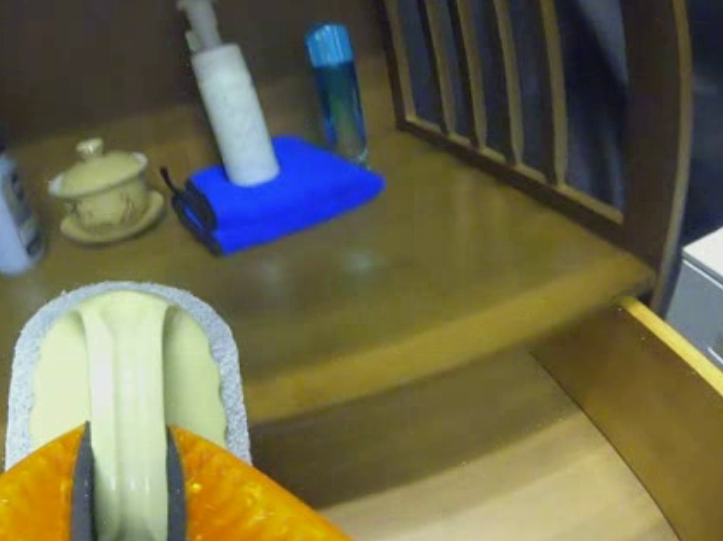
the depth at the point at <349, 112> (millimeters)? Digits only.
446
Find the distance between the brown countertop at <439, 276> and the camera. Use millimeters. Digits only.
336
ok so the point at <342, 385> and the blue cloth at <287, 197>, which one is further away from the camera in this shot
blue cloth at <287, 197>
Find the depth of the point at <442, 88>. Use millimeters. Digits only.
456
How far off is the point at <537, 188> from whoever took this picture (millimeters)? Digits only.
389
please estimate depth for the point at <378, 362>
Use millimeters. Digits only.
278
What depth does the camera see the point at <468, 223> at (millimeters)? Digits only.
385
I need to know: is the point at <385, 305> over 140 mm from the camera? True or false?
True
